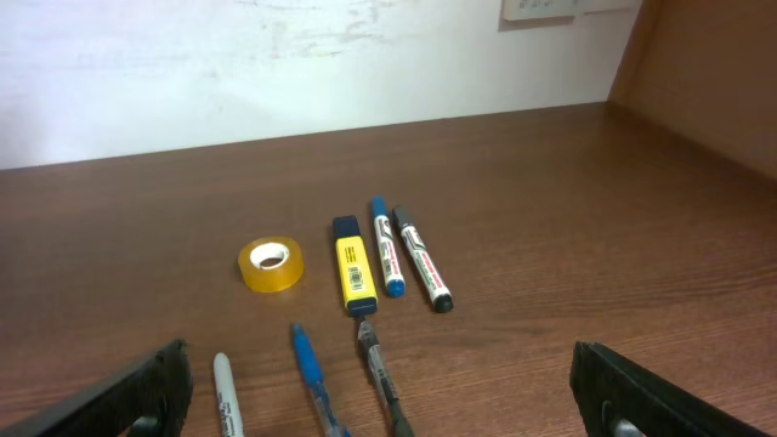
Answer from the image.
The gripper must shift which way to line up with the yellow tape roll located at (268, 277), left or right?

Left

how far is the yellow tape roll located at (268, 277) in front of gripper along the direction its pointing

0.206 m

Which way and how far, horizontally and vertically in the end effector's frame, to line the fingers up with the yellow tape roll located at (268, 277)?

Left 0.098 m and down 0.111 m

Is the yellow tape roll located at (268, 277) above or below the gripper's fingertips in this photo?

Above

